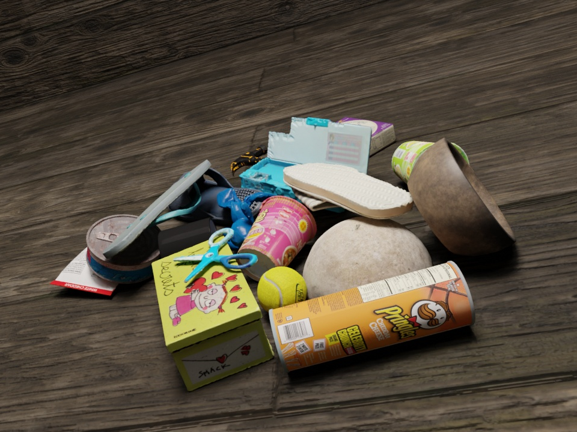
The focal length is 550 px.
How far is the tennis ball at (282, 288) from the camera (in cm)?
73.1
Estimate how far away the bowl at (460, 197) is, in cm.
72.5
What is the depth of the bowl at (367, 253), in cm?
74.4
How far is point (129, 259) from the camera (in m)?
0.92
